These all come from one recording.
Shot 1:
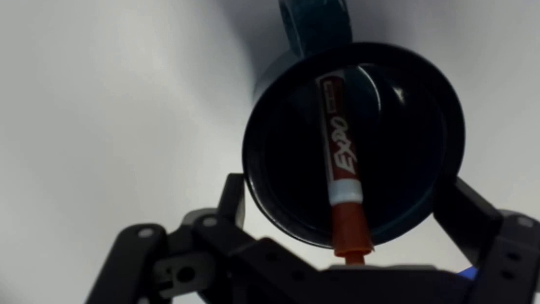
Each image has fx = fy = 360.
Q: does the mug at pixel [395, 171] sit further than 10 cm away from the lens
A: yes
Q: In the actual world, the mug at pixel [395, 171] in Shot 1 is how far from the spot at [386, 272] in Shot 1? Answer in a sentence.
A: They're about 11.3 cm apart.
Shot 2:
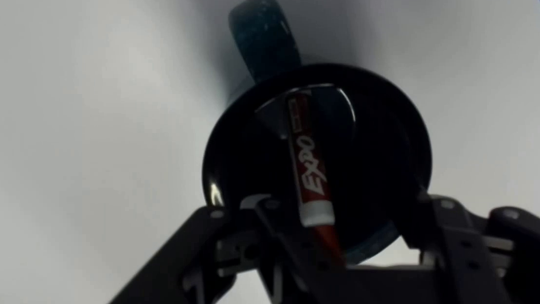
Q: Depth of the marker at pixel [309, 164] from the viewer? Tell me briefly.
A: 18.1 cm.
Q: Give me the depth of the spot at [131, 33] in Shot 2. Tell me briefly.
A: Approximately 21.6 cm.
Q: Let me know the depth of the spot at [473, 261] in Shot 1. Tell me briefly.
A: Around 13.1 cm.
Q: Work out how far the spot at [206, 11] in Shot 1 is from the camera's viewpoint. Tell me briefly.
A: Roughly 22.0 cm from the viewpoint.
